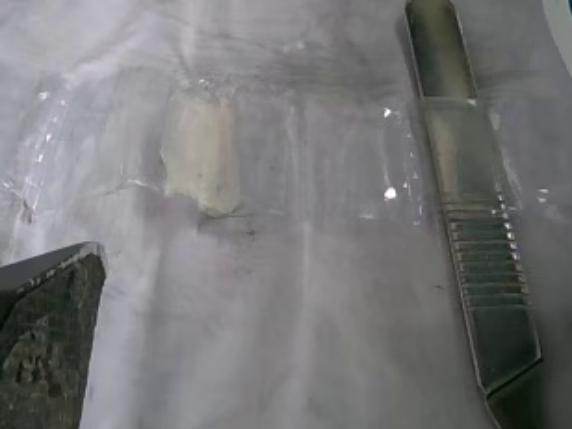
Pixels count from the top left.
- distance to the spot at (452, 28) minus distance to the spot at (129, 266): 32 mm.
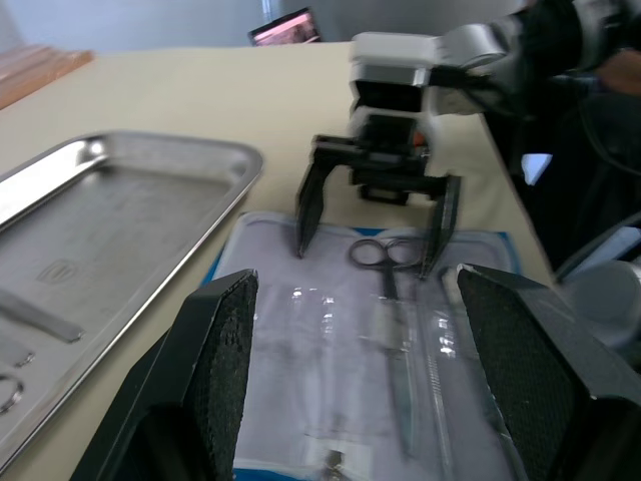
- distance to the spot at (141, 194) minus distance to the spot at (214, 455): 256 mm.
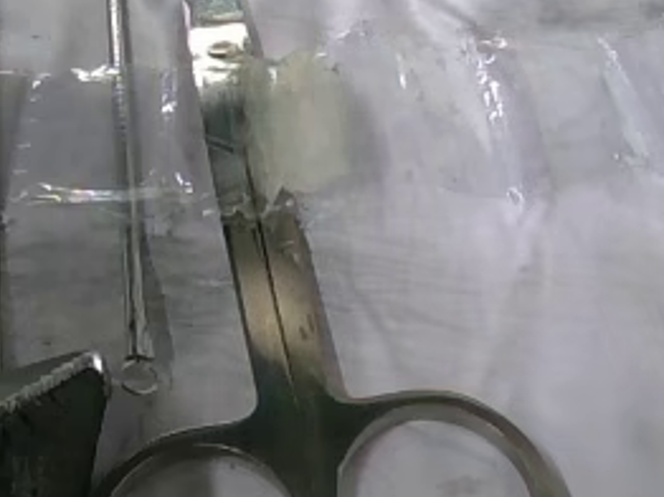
- distance to the spot at (160, 39) minus distance to the spot at (226, 257): 27 mm.
